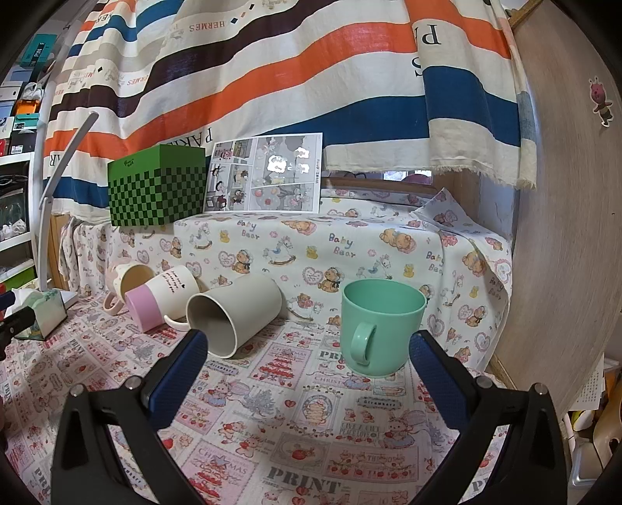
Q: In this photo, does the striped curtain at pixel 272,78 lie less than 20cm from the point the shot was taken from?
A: no
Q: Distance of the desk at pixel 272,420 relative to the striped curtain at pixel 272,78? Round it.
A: 52cm
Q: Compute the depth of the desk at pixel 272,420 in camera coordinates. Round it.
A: 18cm
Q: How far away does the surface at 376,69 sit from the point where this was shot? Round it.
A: 25cm
